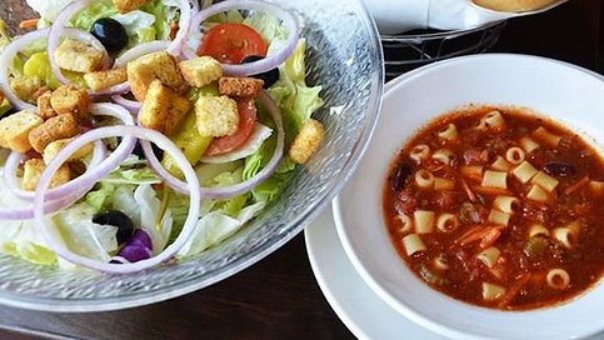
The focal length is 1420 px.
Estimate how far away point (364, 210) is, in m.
0.765
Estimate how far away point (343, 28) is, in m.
0.820
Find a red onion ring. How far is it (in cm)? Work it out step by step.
Position in the image: (128, 135)
Edges: (34, 213), (198, 183)
Span in the image = sqrt((198 - 34)^2 + (213 - 183)^2) = 167 px
Actual span: about 8.6 cm
Distance from the camera = focal length * actual span / span in the image = 1420 * 8.6 / 167 = 73.1 cm
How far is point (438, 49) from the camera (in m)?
0.882
